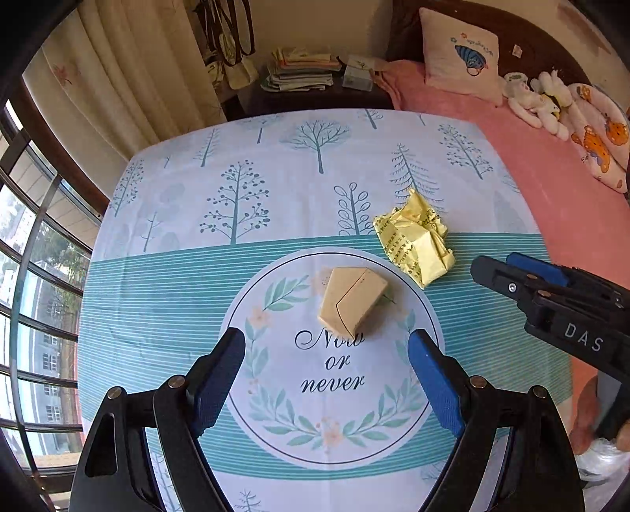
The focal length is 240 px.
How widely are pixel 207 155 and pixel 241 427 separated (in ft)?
1.162

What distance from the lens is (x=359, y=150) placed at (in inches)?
11.61

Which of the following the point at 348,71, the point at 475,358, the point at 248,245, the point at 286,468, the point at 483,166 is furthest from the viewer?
the point at 348,71

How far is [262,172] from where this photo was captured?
0.283 meters

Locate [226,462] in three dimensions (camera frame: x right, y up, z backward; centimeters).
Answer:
(-9.3, -18.4, -15.8)

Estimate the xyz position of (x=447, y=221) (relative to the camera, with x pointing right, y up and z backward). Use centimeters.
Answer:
(14.0, 5.4, -24.9)

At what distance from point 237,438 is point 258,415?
0.034m

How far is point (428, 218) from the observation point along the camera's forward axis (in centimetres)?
19.2

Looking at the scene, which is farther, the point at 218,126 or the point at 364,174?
the point at 218,126

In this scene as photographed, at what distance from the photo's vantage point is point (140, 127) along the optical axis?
32.6cm

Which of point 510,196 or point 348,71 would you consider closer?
point 510,196

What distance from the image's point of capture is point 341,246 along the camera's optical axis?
239 mm

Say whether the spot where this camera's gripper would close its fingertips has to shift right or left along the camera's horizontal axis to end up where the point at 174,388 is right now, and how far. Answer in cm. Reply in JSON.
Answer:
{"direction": "left", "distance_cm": 5.5}

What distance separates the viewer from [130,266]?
9.38 inches

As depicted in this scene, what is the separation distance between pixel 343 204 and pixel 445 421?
230 mm

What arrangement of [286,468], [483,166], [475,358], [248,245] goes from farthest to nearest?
[483,166] → [248,245] → [475,358] → [286,468]

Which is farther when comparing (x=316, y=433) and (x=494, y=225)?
(x=494, y=225)

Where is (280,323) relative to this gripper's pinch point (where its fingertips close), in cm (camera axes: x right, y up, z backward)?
(-3.9, -1.5, -8.1)

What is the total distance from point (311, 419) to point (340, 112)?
41.8 centimetres

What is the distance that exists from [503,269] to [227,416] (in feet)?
0.803

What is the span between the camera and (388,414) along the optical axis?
0.577 ft

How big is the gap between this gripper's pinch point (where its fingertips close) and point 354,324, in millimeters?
59

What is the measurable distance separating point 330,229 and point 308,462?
227 millimetres

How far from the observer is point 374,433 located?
6.70 inches

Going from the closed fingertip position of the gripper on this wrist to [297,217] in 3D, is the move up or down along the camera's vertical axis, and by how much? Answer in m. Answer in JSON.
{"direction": "up", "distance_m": 0.089}

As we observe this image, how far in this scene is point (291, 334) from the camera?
0.207 meters

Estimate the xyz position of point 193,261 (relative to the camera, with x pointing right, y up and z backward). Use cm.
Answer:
(-14.4, 0.7, -23.7)
